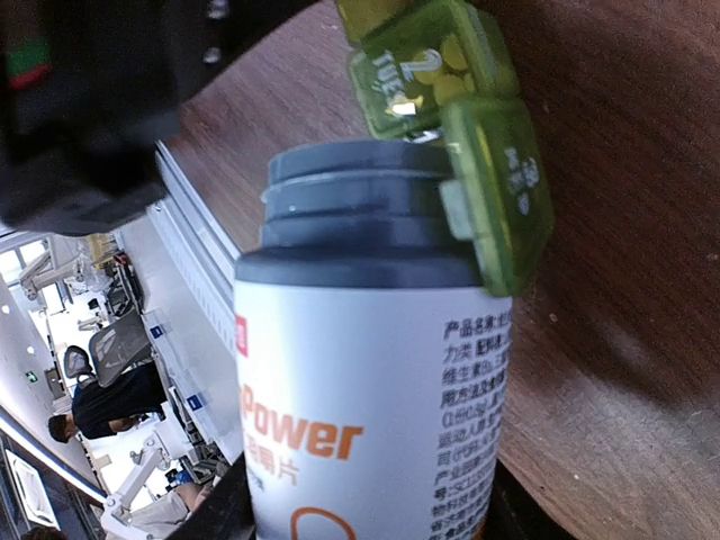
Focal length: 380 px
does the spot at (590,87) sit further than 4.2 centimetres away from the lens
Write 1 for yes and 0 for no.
1
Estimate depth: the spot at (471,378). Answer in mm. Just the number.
55
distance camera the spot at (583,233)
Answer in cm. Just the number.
9
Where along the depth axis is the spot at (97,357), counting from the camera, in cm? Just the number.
179
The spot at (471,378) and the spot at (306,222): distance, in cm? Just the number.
4
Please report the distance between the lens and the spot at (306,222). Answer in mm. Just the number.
59
